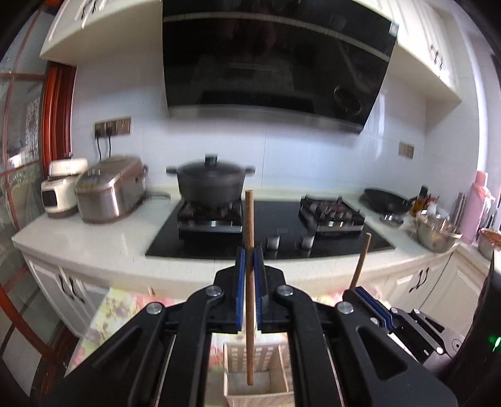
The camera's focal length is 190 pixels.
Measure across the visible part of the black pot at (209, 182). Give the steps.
True size ≈ 17.3 cm
Edges: (199, 205), (215, 155)
Size in the image = √((215 − 199)² + (205 − 155)²) = 52 px
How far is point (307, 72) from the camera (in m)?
0.589
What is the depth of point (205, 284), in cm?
40.1
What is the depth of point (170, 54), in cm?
49.4
